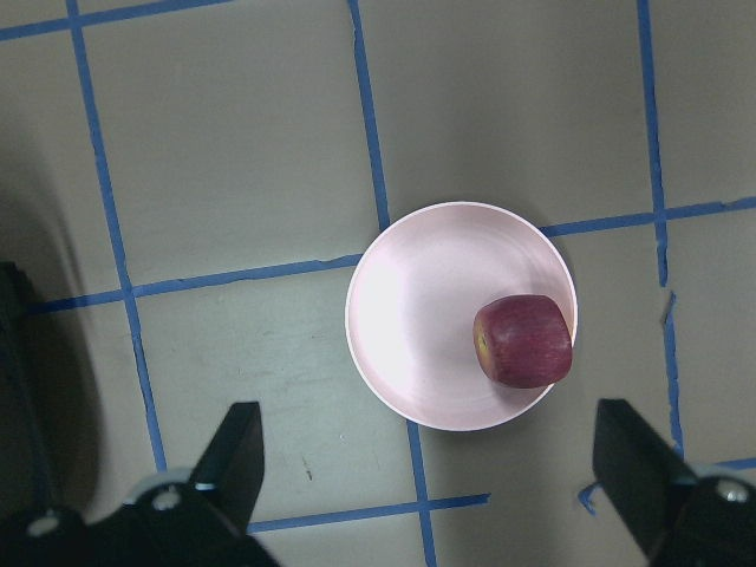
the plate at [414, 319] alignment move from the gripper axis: 0.4 centimeters to the right, 6.4 centimeters down.
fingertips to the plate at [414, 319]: 33.4 centimeters.
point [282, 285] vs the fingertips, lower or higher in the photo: Higher.
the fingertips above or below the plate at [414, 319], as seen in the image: Below.
